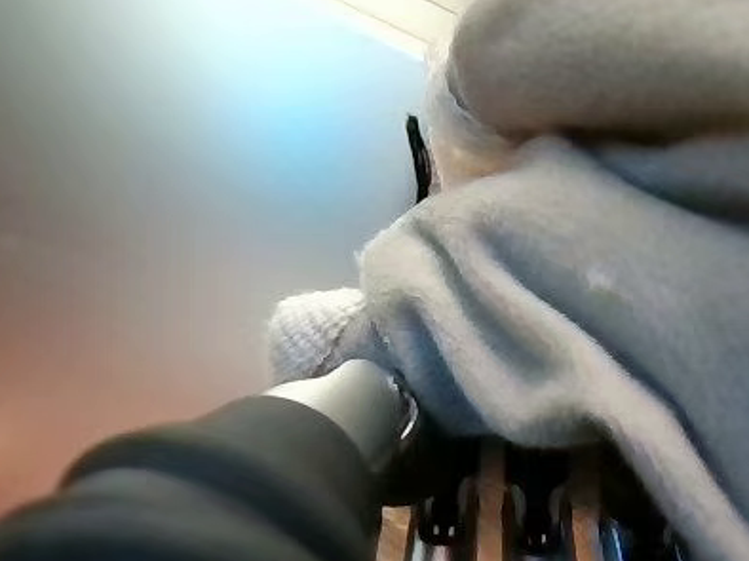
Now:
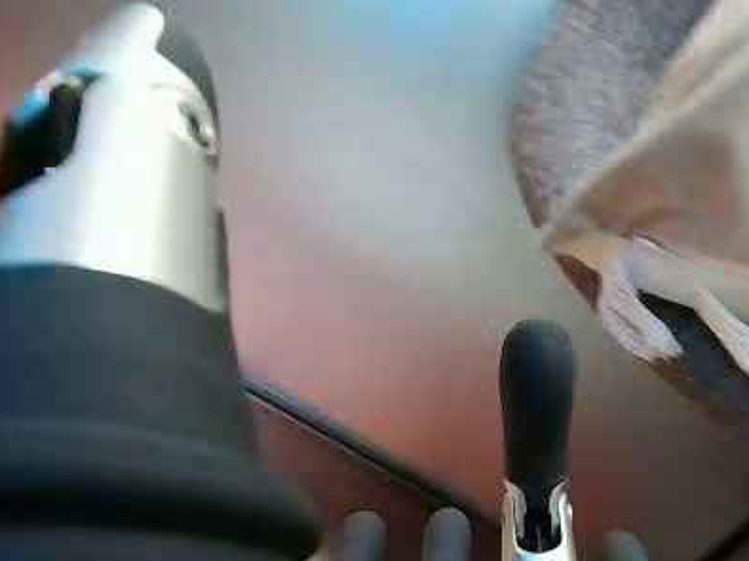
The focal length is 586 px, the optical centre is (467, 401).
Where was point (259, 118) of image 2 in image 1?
[176, 346]
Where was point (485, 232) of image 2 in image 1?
hidden
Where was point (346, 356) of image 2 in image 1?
hidden
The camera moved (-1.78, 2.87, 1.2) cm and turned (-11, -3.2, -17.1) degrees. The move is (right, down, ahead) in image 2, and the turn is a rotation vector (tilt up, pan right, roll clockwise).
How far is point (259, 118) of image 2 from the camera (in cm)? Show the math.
Match in image 1: (176, 346)
Lens distortion: too large to triangulate
Depth ≈ 69.9 cm
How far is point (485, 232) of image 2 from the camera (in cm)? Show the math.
Match in image 1: hidden, so can't triangulate
Depth ≈ 73.4 cm
